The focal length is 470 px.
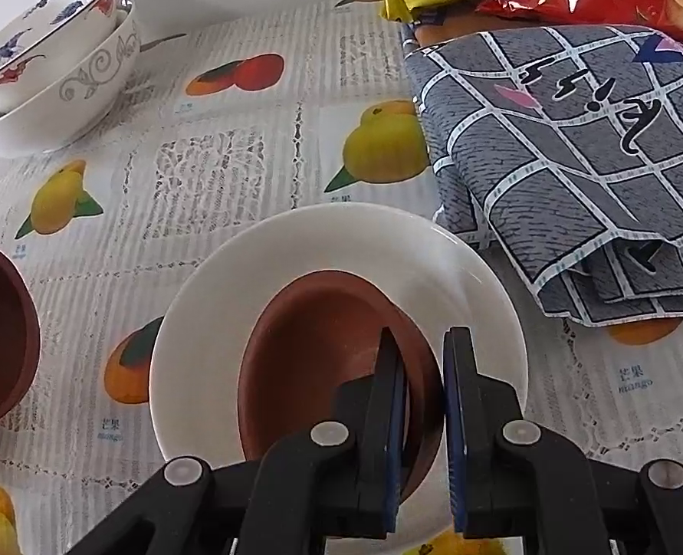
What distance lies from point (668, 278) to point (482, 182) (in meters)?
0.093

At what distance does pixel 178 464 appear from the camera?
0.074 meters

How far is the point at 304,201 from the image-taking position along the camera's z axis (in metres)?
0.263

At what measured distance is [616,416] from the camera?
166mm

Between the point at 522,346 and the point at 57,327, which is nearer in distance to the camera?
the point at 522,346

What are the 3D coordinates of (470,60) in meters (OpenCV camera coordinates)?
(0.069, -0.119, 0.234)

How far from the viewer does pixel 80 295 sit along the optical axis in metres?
0.261

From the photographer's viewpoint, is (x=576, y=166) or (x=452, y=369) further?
(x=576, y=166)

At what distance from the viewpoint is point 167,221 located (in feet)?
0.909

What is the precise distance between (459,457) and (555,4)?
1.115 ft

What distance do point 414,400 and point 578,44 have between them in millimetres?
235

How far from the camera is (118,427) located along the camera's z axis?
21.2cm

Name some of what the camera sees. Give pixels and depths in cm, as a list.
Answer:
- white bowl (339,252): 18.0 cm
- folded grey checked cloth (646,160): 19.5 cm

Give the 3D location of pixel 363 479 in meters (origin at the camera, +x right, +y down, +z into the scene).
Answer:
(0.003, 0.033, 0.072)

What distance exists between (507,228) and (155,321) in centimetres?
18.3

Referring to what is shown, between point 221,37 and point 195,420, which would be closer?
point 195,420

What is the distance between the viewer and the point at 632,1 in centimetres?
24.5

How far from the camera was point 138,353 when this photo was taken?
0.232m
